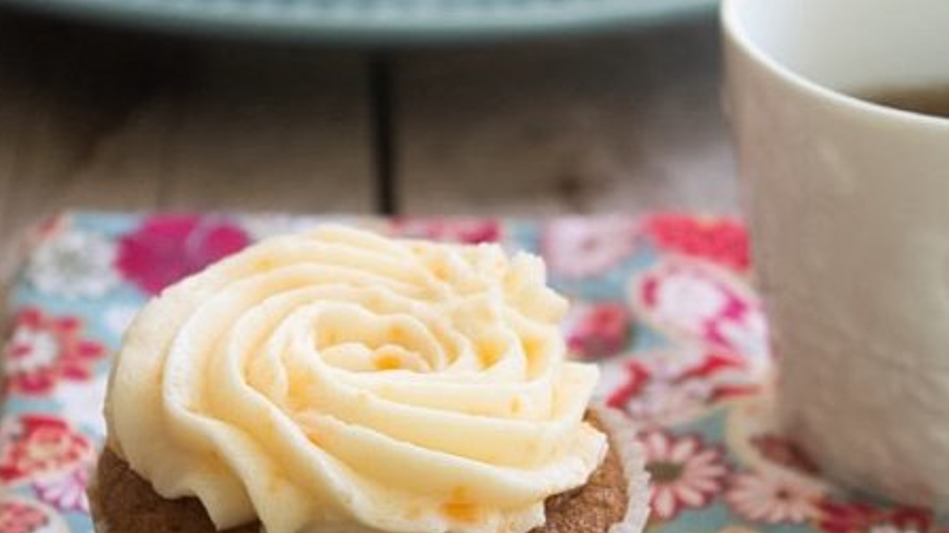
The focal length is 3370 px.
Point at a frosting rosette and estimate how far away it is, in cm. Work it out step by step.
Location: (357, 393)
Endpoints: (111, 381), (587, 406)
Apparent size = √((587 − 111)² + (406 − 381)²) = 477 px
Actual size ≈ 6.0 cm
Distance = focal length × actual size / apparent size = 3370 × 6.0 / 477 = 42.4 cm
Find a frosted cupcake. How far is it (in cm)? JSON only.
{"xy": [364, 517], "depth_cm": 41.3}
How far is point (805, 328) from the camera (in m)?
0.492
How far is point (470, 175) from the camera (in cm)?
60.3
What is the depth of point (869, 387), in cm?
48.7
